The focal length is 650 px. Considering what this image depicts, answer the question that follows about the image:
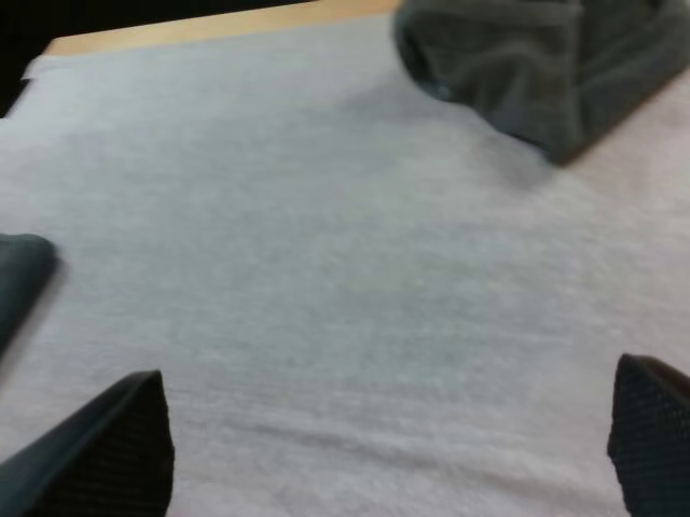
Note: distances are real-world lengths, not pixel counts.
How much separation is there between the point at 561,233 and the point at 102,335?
38.2cm

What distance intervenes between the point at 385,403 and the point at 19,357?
346 mm

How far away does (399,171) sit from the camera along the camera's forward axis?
0.555m

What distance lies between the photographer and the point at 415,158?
55.8cm

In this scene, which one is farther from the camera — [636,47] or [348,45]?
[348,45]

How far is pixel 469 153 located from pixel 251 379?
252 millimetres

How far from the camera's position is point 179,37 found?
0.799 m

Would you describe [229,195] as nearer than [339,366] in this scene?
No

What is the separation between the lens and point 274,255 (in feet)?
1.803

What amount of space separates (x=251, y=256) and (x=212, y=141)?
0.169 m

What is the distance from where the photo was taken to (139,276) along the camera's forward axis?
590 millimetres

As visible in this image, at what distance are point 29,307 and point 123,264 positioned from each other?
0.314 ft

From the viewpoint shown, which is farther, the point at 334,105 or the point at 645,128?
the point at 334,105

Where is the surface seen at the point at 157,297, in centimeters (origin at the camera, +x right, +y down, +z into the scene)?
(-16.8, 2.5, 56.7)

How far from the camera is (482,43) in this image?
54.9cm

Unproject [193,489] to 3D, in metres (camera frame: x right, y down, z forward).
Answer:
(-0.109, 0.152, 0.453)

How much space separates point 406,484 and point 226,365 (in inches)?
6.76

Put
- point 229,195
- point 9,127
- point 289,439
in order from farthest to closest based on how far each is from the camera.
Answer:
point 9,127
point 229,195
point 289,439

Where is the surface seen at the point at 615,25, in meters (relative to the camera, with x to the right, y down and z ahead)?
(0.213, -0.198, 0.539)

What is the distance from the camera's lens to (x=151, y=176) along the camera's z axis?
2.183ft

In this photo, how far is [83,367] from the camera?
55.0 cm

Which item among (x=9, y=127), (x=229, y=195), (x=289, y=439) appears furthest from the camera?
(x=9, y=127)

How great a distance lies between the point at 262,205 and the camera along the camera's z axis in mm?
588
